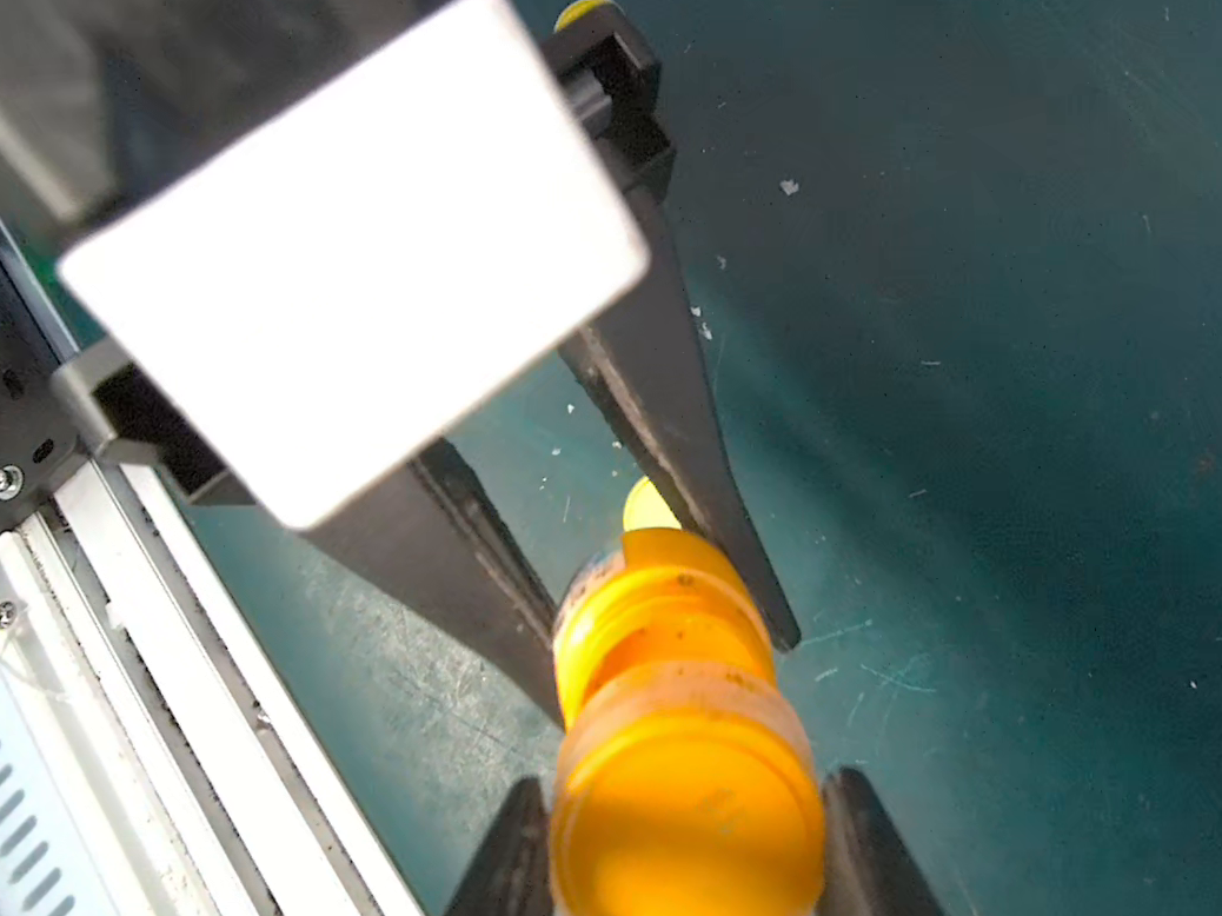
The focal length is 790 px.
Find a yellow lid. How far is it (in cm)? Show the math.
Pixel: (689, 820)
Edge pixels: (551, 821), (823, 821)
Size in pixels = 823 - 551 = 272 px
Physical size ≈ 3.0 cm
Depth = focal length × physical size / size in pixels = 790 × 3.0 / 272 = 8.7 cm
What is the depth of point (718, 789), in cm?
8.6
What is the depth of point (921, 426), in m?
0.282
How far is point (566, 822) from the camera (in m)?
0.087
